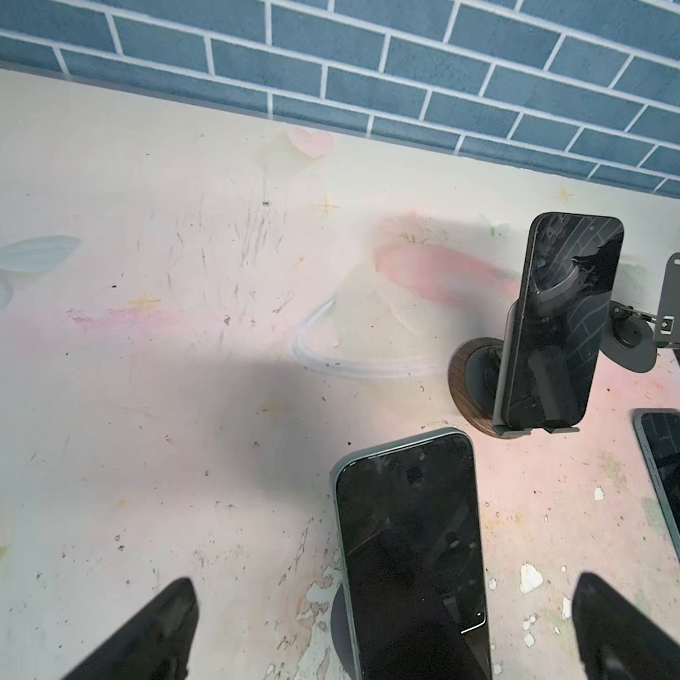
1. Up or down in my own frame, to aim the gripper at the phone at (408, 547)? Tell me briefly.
It's down in the gripper's frame.
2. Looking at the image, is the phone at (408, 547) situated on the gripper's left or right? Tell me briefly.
My answer: right.
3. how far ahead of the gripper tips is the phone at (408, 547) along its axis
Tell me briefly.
About 2.4in, forward only.
